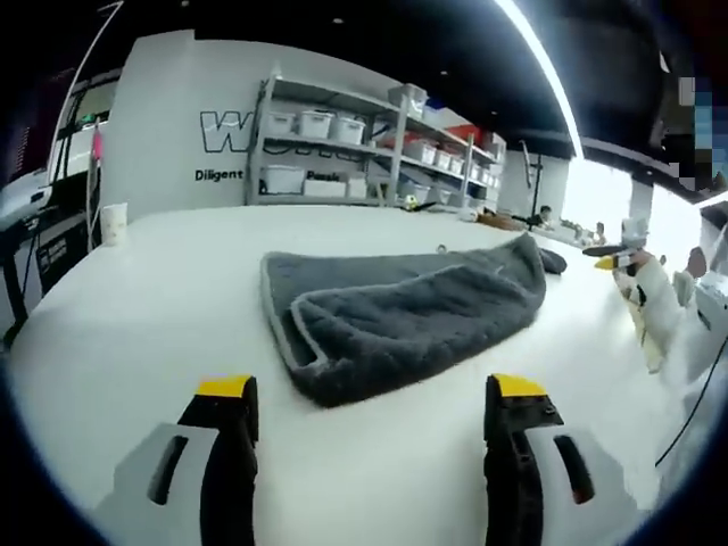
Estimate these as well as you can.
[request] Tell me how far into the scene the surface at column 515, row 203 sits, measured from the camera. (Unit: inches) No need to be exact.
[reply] Somewhere near 202 in.
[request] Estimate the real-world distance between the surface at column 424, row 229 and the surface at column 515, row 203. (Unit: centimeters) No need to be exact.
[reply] Estimated: 588 cm.
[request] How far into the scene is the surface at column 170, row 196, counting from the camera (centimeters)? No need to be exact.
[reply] Its depth is about 169 cm.
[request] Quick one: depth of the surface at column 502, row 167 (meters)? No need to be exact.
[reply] Estimated at 4.43 m.
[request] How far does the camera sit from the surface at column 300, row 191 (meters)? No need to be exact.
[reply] The surface at column 300, row 191 sits about 2.28 m away.
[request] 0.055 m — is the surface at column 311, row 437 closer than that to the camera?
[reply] no
